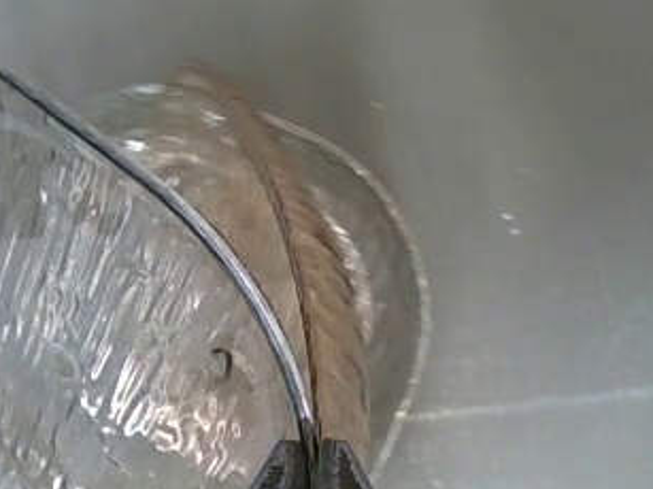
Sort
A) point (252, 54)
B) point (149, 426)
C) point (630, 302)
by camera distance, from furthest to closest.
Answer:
point (252, 54)
point (630, 302)
point (149, 426)

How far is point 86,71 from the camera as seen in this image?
29.0 centimetres

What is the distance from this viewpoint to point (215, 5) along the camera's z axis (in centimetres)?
27.7

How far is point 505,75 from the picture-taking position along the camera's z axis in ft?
0.85

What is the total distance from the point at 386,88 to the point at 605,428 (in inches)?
5.03

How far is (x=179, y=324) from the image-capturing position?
0.15 m

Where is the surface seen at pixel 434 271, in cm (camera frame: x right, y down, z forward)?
(3.5, 0.9, 26.8)

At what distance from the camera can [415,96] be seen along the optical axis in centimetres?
26.5

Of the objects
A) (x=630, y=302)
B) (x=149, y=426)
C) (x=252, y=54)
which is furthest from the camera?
(x=252, y=54)

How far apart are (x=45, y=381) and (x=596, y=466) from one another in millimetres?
178

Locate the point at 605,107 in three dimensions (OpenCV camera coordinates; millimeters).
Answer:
(83, -40, 252)

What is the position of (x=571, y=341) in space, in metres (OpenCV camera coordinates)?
(0.077, 0.031, 0.260)

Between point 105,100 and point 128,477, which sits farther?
point 105,100

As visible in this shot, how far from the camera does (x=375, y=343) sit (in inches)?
10.75

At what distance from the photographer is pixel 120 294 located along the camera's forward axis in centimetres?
15.6

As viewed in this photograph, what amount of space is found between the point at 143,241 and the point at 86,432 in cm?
4.3

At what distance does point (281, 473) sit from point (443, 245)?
15.6 cm

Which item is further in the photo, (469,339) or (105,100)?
(105,100)

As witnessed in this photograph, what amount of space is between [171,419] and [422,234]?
0.13 meters

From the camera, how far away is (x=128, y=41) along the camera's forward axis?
0.28m

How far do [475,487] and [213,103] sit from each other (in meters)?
0.15

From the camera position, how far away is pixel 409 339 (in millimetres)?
272
